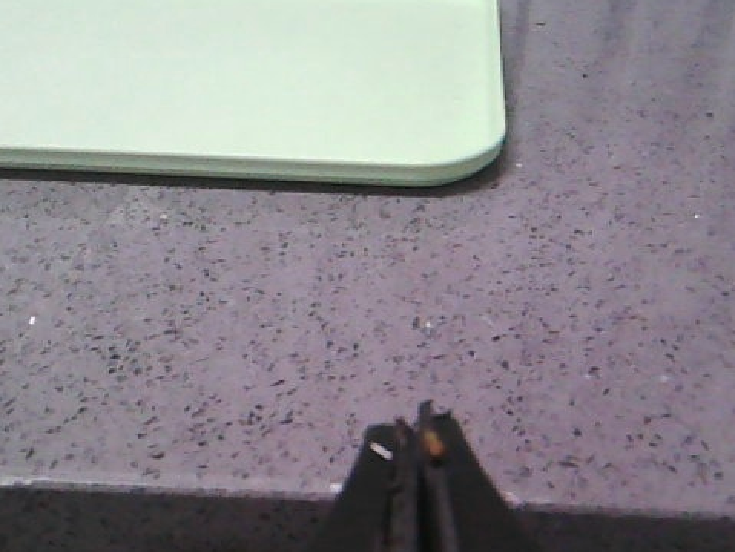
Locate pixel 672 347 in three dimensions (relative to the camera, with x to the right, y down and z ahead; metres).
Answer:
(0.085, 0.020, 0.209)

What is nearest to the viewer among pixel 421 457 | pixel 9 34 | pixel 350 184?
pixel 421 457

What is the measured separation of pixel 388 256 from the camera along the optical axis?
0.817ft

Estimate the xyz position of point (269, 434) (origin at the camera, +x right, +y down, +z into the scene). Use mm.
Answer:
(-24, 39, 188)

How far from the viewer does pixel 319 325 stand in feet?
0.726

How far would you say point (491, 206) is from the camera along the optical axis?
0.274 meters

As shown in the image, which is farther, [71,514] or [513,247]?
[513,247]

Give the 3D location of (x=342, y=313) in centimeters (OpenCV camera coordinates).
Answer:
(-0.7, 1.1, 22.6)

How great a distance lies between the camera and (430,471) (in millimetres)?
95

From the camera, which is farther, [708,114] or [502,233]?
[708,114]

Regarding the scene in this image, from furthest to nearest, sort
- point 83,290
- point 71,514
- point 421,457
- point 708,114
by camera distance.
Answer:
1. point 708,114
2. point 83,290
3. point 71,514
4. point 421,457

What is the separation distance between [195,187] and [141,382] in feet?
0.347

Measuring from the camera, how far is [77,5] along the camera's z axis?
18.26 inches

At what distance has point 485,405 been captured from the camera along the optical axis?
19.3cm

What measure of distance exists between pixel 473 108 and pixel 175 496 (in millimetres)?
227

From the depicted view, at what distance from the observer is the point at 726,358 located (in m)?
0.205

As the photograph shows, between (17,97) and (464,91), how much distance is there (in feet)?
0.668

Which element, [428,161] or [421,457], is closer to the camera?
[421,457]

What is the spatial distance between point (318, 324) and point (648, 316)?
3.82 inches

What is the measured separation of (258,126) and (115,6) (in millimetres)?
191

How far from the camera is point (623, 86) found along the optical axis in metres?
0.364

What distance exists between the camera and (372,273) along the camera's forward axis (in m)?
0.241

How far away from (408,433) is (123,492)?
9.6 cm
